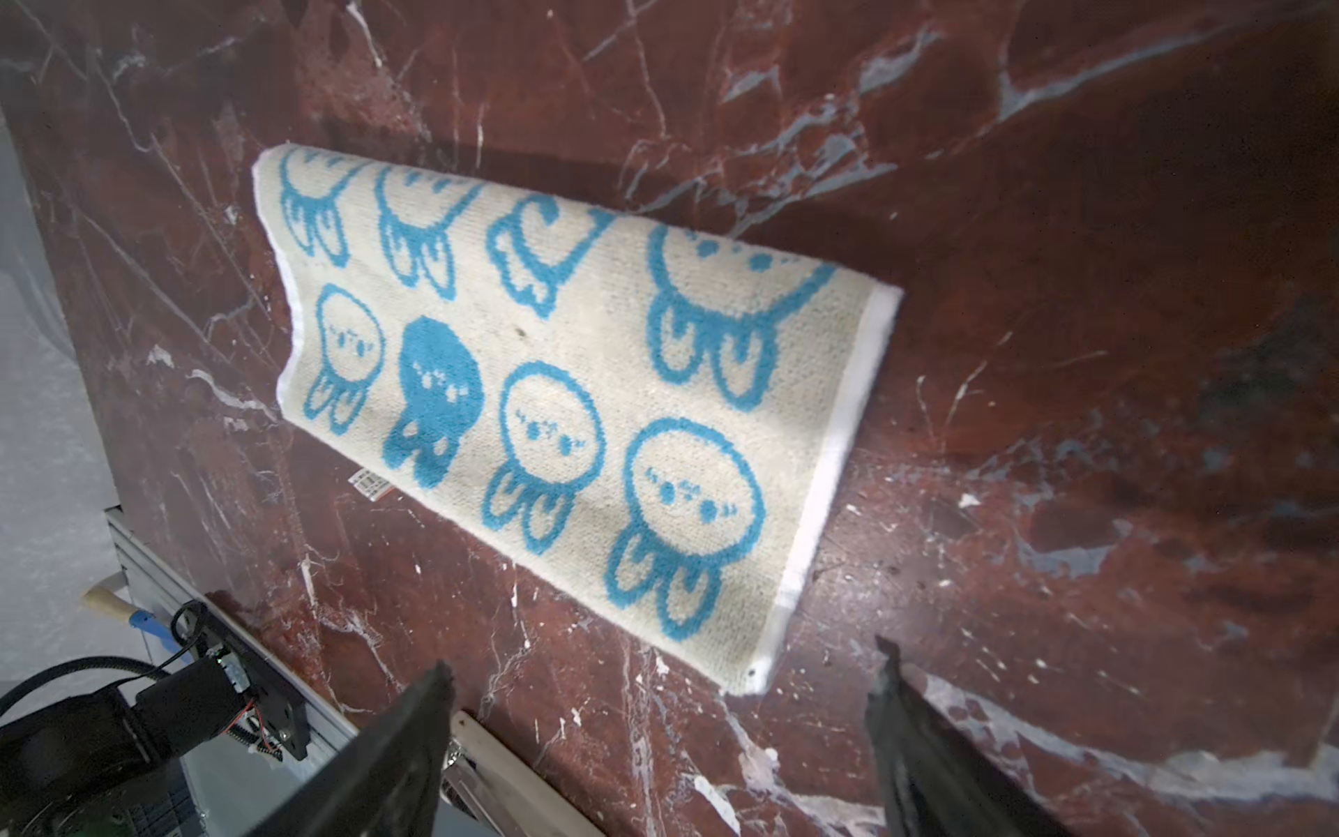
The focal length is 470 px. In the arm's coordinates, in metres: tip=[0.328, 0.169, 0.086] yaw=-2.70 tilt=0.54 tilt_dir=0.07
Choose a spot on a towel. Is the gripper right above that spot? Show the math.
Towel: pixel (565, 405)
Going straight down, the gripper lands at: (749, 537)
Gap right in the image ~ -0.069 m
Gap up in the image ~ 0.032 m
Image right, in the arm's axes = (cos(yaw), sin(yaw)) = (cos(-2.70), sin(-2.70)) = (-0.904, -0.427)
Image up, in the arm's axes = (-sin(yaw), cos(yaw)) = (0.427, -0.904)
Move = gap right * image right + gap up * image up = -0.069 * (-0.904, -0.427) + 0.032 * (0.427, -0.904) = (0.076, 0.001) m
New position = tip + move = (0.328, 0.169) + (0.076, 0.001) = (0.404, 0.170) m
Distance to move = sqrt(0.076**2 + 0.001**2) = 0.076 m
Lined up (within 0.02 m)? 0.076 >= 0.02, so no
